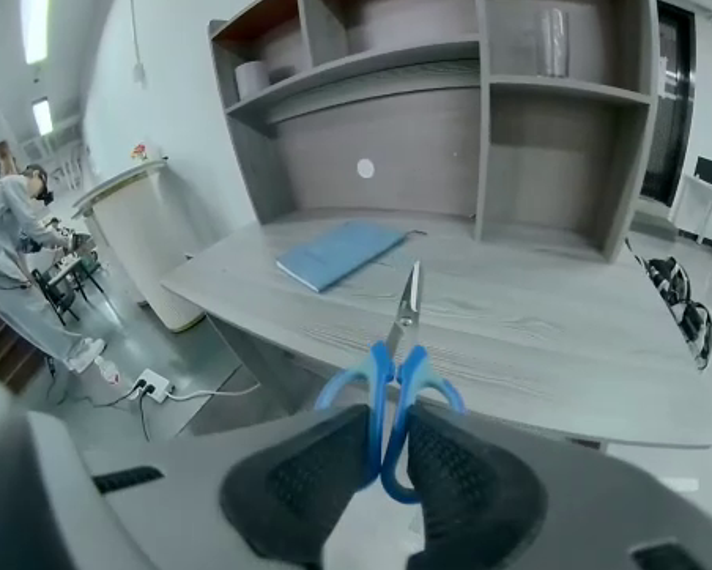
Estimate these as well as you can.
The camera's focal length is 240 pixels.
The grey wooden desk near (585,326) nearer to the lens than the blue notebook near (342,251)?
yes
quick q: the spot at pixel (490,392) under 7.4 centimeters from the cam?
no
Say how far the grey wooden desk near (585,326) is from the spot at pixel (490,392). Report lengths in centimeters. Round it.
16 centimeters
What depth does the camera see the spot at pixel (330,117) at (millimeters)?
542 millimeters
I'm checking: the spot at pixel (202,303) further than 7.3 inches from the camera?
yes
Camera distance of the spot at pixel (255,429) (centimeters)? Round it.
7 centimeters
